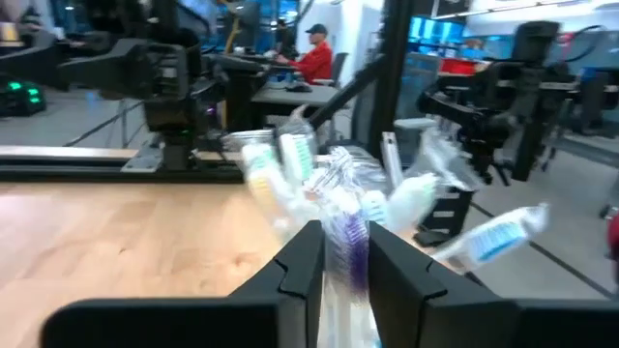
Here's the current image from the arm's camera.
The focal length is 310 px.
Q1. Find the depth of the purple-bristled toothbrush seen at (353, 253).
(A) 99 millimeters (B) 14 millimeters (C) 27 millimeters (D) 52 millimeters
A1. (A) 99 millimeters

Q2. Guess how far the surface at (501, 166) is from the lens.
(A) 397 millimeters (B) 642 millimeters
A2. (B) 642 millimeters

Q3. Which object, the surface at (401, 248) or the surface at (546, 90), has more distance to the camera?
(A) the surface at (546, 90) (B) the surface at (401, 248)
A3. (A) the surface at (546, 90)

Q4. If I'm looking through this camera, how far away is the surface at (154, 280)?
(A) 775 millimeters (B) 315 millimeters (C) 494 millimeters (D) 1217 millimeters
A4. (B) 315 millimeters

Q5. Q: distance between the surface at (401, 248) and the purple-bristled toothbrush seen at (353, 253)?
(A) 22 millimeters (B) 48 millimeters (C) 10 millimeters
A5. (A) 22 millimeters

Q6. Give me the range from the camera to the surface at (108, 42).
(A) 337 millimeters (B) 192 millimeters
A6. (A) 337 millimeters

